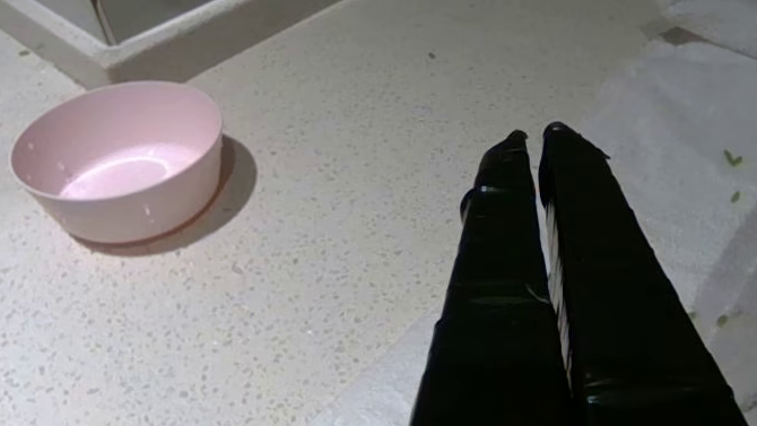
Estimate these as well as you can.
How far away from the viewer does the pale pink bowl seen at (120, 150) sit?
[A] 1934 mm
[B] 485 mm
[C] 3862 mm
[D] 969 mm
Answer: [B]
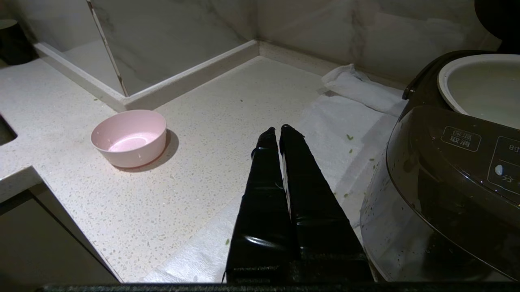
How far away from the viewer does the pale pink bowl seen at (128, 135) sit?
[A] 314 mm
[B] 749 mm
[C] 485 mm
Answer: [C]
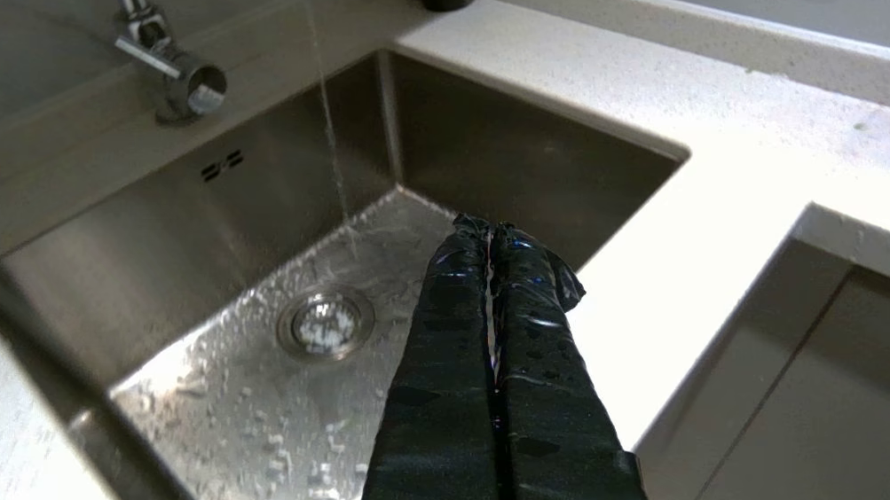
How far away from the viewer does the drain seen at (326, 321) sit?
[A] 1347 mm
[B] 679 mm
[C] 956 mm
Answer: [B]
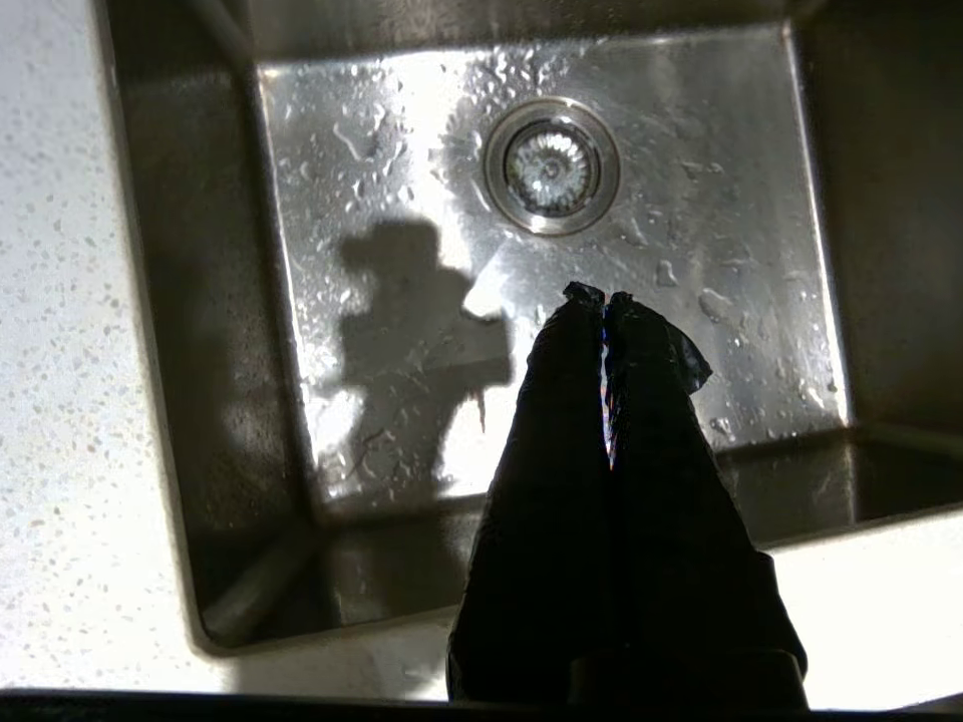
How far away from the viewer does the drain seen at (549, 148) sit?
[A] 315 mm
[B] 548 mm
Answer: [B]
